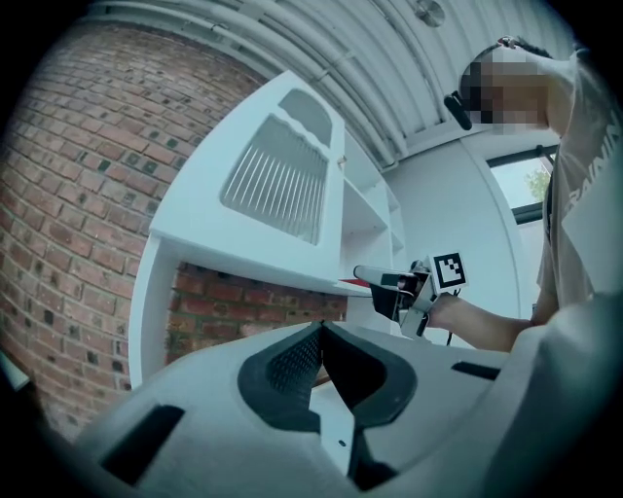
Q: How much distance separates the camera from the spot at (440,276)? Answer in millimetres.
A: 185 millimetres
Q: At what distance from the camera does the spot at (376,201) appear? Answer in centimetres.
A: 74.7 centimetres
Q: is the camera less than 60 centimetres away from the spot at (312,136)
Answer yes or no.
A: Yes
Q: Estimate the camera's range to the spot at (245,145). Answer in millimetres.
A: 188 millimetres
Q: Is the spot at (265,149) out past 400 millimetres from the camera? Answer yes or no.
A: No
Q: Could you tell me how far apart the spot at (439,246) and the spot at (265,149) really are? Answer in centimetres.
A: 126.0 centimetres
